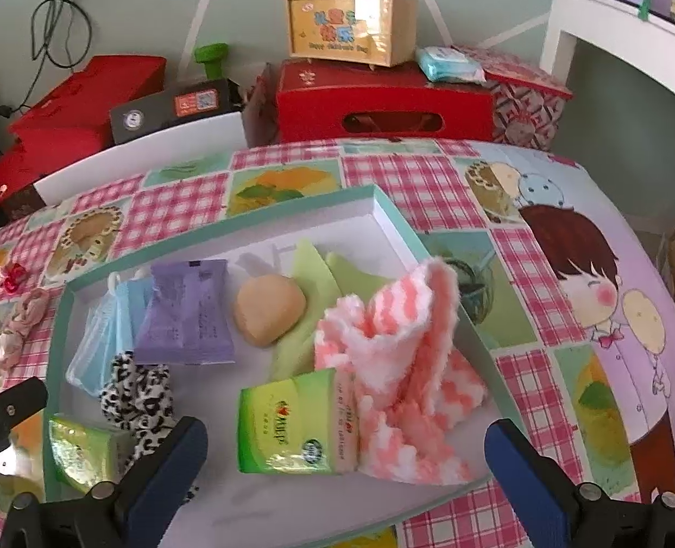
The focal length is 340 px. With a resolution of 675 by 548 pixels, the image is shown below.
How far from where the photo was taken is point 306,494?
0.497ft

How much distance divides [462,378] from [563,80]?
726mm

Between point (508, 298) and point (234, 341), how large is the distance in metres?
0.205

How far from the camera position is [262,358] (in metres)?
0.206

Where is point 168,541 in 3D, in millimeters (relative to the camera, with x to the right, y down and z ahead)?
(-102, 152, 129)

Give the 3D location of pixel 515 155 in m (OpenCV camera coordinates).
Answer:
(0.229, -0.164, 0.375)

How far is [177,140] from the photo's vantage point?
0.408m

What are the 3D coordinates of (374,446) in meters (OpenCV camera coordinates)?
(0.016, 0.072, 0.126)

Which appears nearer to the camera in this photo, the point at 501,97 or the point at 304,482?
the point at 304,482

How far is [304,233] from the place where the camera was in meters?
0.280

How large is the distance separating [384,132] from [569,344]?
1.264 ft

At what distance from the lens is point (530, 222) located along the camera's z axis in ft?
0.954

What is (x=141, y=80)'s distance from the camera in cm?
45.4

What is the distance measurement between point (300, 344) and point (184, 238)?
0.137 m

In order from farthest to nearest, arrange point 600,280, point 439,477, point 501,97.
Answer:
point 501,97 > point 600,280 > point 439,477

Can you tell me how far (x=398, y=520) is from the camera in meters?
0.125

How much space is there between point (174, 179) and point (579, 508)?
43.6cm

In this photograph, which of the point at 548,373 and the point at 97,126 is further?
the point at 97,126

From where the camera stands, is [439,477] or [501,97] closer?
[439,477]

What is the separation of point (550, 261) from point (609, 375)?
117 mm

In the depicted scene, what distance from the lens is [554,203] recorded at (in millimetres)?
305

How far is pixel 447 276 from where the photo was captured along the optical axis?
0.476 ft

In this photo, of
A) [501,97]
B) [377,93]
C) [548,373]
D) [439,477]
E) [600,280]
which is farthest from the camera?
[501,97]
